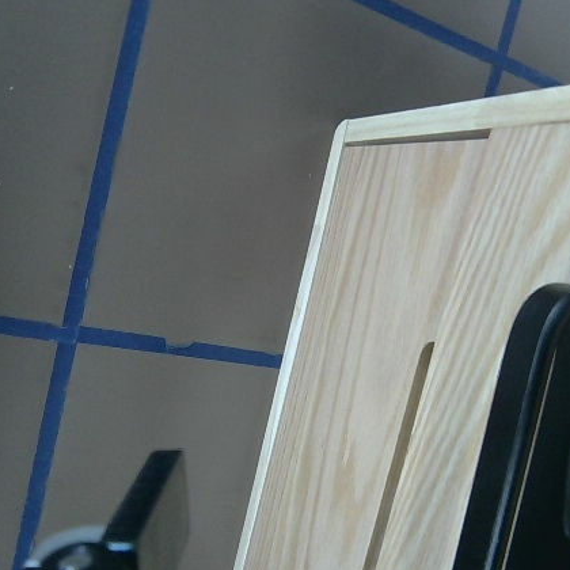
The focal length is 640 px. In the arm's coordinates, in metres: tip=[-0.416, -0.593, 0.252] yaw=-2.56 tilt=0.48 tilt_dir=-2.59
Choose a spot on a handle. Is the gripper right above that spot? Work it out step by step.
Handle: at (524, 437)
Going straight down, the gripper lands at: (169, 302)
Offset right in the image ≈ 0.042 m
Offset up in the image ≈ 0.001 m
Image right, in the arm's axes = (cos(yaw), sin(yaw)) = (cos(-2.56), sin(-2.56)) = (-0.836, -0.549)
Image up, in the arm's axes = (-sin(yaw), cos(yaw)) = (0.549, -0.836)
Move = offset right × image right + offset up × image up = 0.042 × (-0.836, -0.549) + 0.001 × (0.549, -0.836) = (-0.035, -0.024) m
New position = tip + move = (-0.416, -0.593) + (-0.035, -0.024) = (-0.451, -0.617) m
Length of the move = √((-0.035)² + (-0.024)²) = 0.042 m
Lined up (within 0.02 m)? 0.042 ≥ 0.02, so no
